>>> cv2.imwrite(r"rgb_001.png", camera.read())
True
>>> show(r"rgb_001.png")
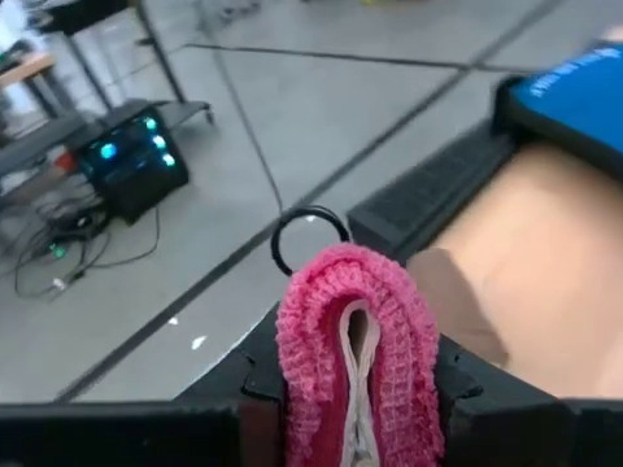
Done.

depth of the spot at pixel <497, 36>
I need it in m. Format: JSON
{"estimate_m": 2.81}
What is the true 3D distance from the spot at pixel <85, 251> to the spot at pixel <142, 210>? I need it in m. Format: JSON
{"estimate_m": 0.38}
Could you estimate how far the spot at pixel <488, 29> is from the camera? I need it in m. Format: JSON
{"estimate_m": 2.93}
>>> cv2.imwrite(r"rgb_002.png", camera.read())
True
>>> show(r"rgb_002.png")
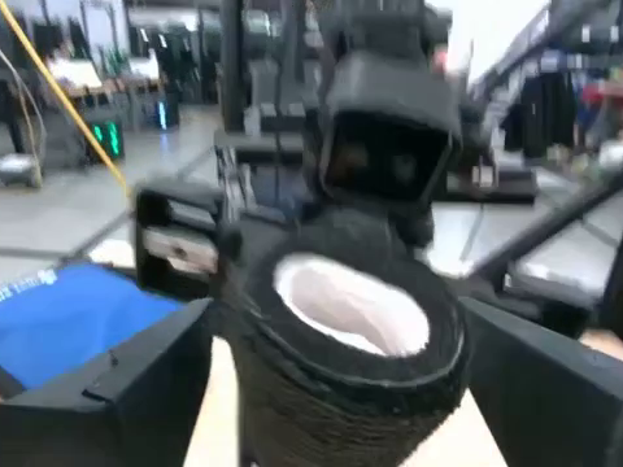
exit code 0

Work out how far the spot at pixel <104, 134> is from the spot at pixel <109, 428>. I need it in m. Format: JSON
{"estimate_m": 4.96}
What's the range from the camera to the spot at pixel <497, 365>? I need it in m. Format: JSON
{"estimate_m": 0.09}
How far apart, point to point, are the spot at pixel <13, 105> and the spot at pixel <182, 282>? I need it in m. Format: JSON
{"estimate_m": 4.50}
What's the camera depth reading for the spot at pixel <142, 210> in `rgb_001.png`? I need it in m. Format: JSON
{"estimate_m": 2.39}
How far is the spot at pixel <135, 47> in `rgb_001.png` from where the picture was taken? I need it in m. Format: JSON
{"estimate_m": 3.48}
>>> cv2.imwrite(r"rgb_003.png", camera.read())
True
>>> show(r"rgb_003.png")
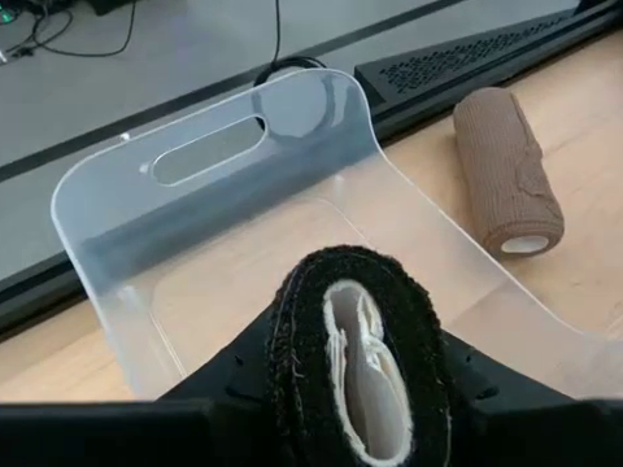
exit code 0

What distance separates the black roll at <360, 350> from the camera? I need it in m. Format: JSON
{"estimate_m": 0.07}
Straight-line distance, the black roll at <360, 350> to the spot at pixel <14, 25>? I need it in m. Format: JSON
{"estimate_m": 2.51}
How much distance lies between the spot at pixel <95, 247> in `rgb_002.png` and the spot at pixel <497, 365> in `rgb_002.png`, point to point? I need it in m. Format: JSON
{"estimate_m": 2.91}
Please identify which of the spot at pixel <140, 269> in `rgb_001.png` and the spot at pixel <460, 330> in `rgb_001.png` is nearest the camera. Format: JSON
{"estimate": "spot at pixel <460, 330> in `rgb_001.png`"}
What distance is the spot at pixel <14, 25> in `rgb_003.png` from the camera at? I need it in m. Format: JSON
{"estimate_m": 1.90}
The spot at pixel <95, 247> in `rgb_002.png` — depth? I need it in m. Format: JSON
{"estimate_m": 2.62}
